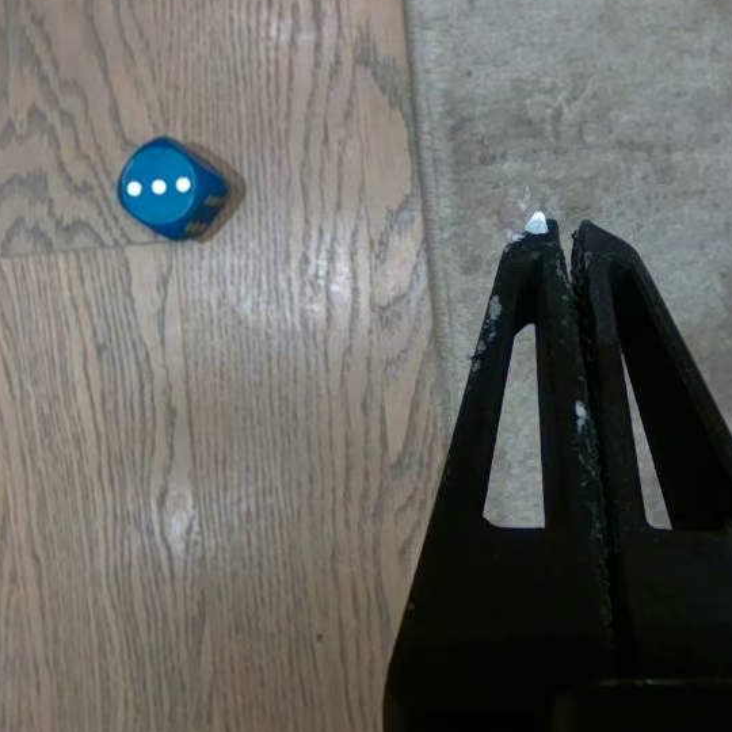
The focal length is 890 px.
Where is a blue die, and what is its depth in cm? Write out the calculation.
Position in the image: (174, 193)
Opposite edges: (129, 160), (212, 221)
Apparent size = √((212 - 129)² + (221 - 160)²) = 103 px
Physical size ≈ 5.8 cm
Depth = focal length × physical size / apparent size = 890 × 5.8 / 103 = 50.1 cm
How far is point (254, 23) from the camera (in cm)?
56.8
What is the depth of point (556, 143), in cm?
56.2
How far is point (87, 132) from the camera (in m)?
0.570
